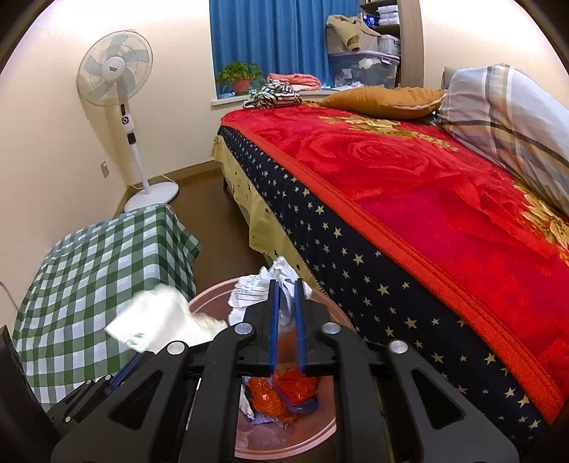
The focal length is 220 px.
pixel of the crumpled printed paper:
column 260, row 289
the spot at pixel column 370, row 355 z-depth:
66 millimeters
